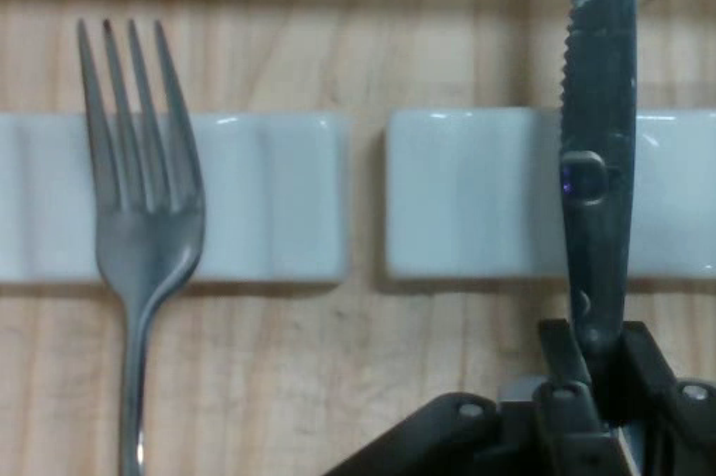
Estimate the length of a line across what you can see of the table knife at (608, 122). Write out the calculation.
Physical span: about 1.5 cm
Edge pixels: (560, 121), (635, 123)
Span in pixels = sqrt((635 - 560)^2 + (123 - 121)^2) = 75 px
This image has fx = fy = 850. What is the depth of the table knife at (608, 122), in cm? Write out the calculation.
Distance from the camera = focal length * physical span / span in pixels = 850 * 1.5 / 75 = 17.0 cm
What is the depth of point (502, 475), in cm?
13.4
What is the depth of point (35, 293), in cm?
22.5
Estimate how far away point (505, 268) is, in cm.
21.8
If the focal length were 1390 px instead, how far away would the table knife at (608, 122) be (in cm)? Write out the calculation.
Distance from the camera = focal length * physical span / span in pixels = 1390 * 1.5 / 75 = 27.8 cm
